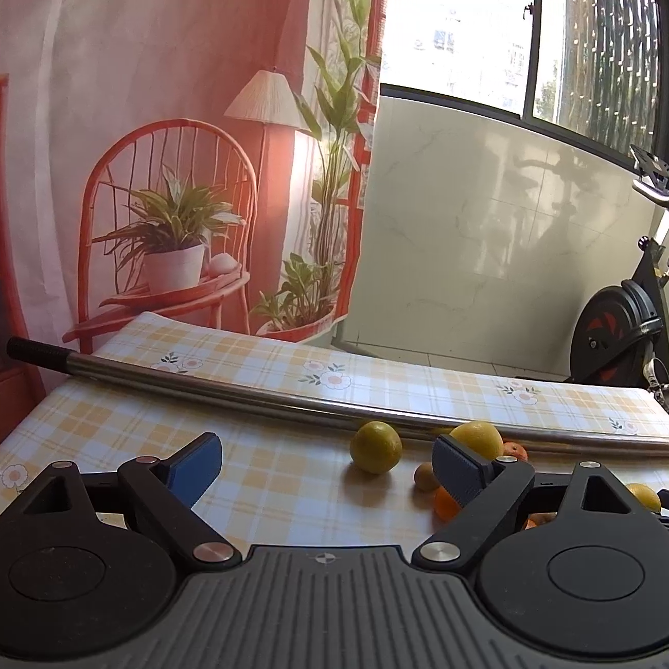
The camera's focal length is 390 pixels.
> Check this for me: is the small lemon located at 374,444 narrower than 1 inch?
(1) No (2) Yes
1
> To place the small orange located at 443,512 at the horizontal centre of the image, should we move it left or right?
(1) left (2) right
1
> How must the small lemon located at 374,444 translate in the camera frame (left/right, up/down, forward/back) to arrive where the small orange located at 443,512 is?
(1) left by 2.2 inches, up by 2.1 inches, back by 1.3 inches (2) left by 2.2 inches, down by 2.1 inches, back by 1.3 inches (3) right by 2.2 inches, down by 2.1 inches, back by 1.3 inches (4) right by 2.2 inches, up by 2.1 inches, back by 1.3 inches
3
